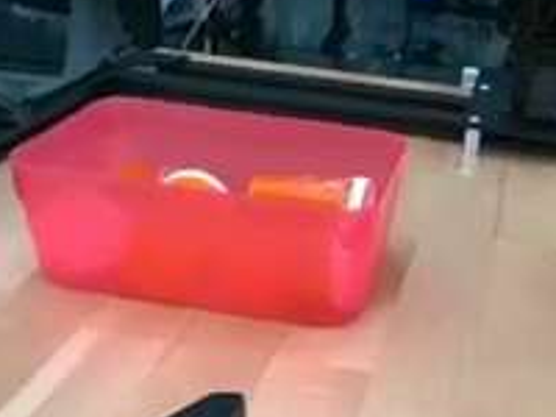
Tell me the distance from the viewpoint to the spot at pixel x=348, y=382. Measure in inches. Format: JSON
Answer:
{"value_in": 15.7}
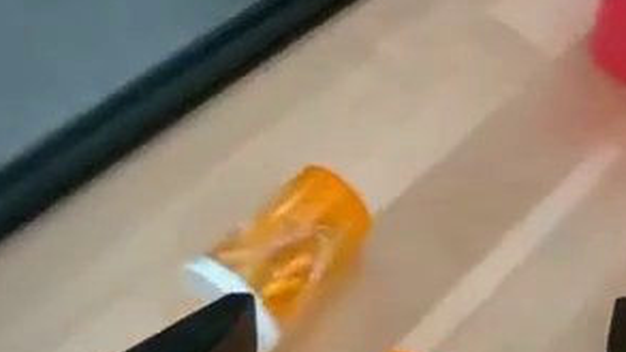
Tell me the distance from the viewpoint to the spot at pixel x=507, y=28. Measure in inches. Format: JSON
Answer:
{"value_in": 14.6}
